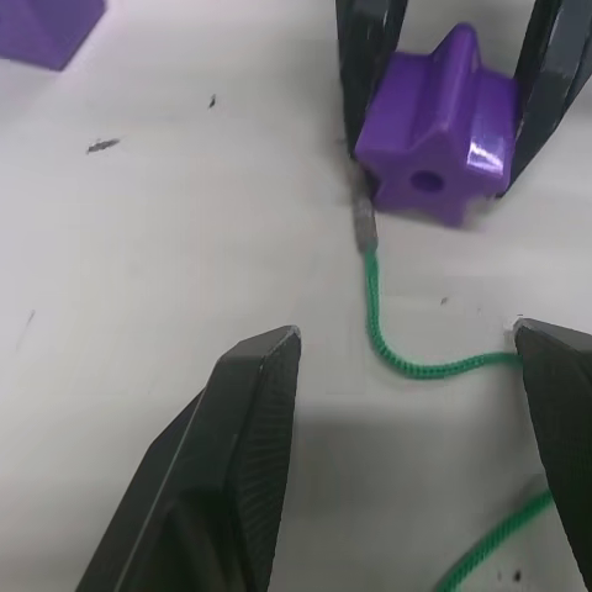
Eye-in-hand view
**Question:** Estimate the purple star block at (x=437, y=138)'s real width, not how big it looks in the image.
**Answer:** 0.031m.

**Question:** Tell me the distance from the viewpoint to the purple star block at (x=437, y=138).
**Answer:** 0.095m.

